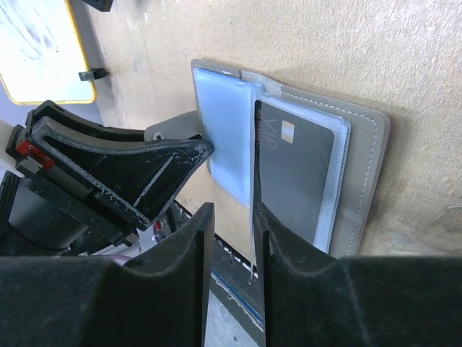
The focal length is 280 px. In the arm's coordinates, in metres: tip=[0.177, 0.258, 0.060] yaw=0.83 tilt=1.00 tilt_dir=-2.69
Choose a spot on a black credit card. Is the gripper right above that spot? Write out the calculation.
Black credit card: at (294, 146)
Where the gripper would land: (287, 183)
Offset right in the picture ~ 0.002 m
Offset up in the picture ~ 0.026 m
Picture right, in the arm's axes = (cos(yaw), sin(yaw)) = (cos(0.83), sin(0.83)) = (0.675, 0.738)
Picture up, in the arm's axes = (-sin(yaw), cos(yaw)) = (-0.738, 0.675)
Move = offset right * picture right + offset up * picture up = 0.002 * (0.675, 0.738) + 0.026 * (-0.738, 0.675) = (-0.018, 0.019) m
New position = tip + move = (0.177, 0.258) + (-0.018, 0.019) = (0.159, 0.277) m
Length of the move = sqrt((-0.018)**2 + 0.019**2) = 0.026 m
Lined up (within 0.02 m)? 0.026 >= 0.02, so no
